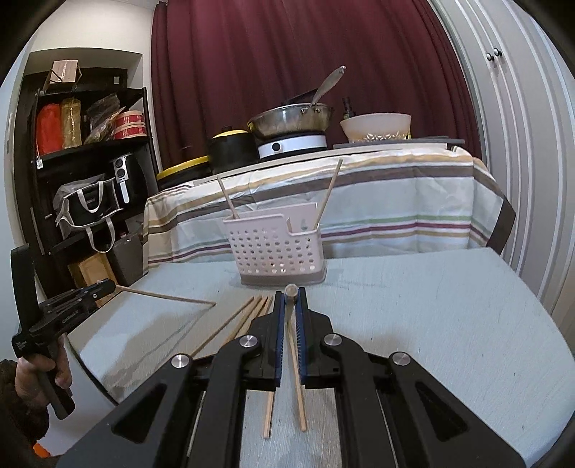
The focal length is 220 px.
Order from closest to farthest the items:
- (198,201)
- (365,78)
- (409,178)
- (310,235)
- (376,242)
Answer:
(310,235) < (409,178) < (376,242) < (198,201) < (365,78)

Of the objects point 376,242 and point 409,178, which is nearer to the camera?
point 409,178

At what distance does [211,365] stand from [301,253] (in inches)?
13.47

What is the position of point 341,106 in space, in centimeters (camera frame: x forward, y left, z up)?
(88.3, -25.0, 65.2)

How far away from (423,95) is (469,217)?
28.71 inches

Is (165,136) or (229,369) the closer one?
(229,369)

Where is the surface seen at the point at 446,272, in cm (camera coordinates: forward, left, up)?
(33.6, -29.7, -5.5)

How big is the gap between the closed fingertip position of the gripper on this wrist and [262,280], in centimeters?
32.5

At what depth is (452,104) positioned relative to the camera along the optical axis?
1.895ft

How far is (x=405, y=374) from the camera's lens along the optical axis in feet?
0.189

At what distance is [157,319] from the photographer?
375mm

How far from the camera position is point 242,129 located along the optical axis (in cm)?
109.7

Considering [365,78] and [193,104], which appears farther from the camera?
[193,104]

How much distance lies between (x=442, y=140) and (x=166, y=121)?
1431 mm

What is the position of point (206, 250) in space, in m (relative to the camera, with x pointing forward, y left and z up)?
(0.759, 0.301, -0.025)

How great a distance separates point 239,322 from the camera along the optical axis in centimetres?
34.3

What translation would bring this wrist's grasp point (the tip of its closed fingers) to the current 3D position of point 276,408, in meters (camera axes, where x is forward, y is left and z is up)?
(0.058, 0.015, -0.139)

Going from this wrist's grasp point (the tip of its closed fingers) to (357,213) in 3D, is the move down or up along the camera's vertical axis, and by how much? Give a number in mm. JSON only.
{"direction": "up", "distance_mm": 113}

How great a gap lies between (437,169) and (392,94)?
0.646 m

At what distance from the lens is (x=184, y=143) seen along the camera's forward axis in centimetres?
114.7

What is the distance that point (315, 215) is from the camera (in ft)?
1.376

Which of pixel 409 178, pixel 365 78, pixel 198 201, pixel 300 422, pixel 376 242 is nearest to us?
pixel 300 422

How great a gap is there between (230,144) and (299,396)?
2.719 ft

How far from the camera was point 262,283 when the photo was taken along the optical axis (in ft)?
1.475

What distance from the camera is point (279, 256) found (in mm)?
415

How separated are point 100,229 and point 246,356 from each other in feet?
3.494

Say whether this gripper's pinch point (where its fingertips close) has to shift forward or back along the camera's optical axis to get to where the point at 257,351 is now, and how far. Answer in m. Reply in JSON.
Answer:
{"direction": "back", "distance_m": 0.052}
